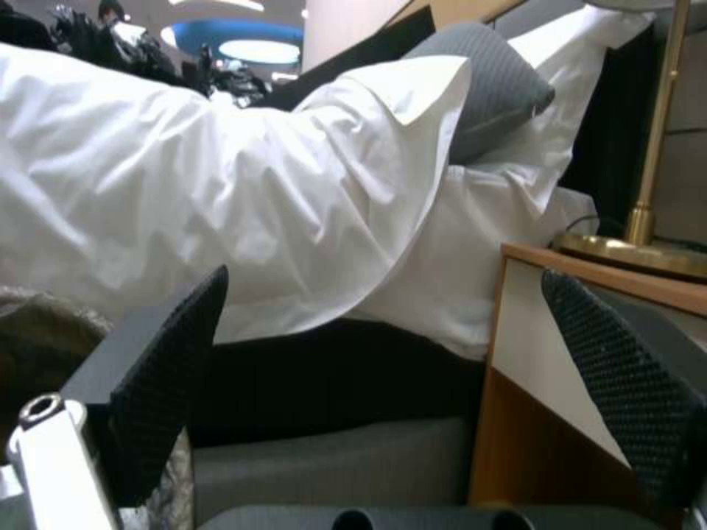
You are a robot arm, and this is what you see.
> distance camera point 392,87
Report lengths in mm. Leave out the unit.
441
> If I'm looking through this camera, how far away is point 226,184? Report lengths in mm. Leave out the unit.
388
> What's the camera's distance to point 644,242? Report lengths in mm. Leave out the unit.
496
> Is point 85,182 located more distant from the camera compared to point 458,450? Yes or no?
no
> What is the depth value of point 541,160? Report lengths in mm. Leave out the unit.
592
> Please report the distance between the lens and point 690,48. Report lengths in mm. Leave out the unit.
562
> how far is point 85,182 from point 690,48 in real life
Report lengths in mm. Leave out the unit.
833
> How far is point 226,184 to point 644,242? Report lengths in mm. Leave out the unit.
557
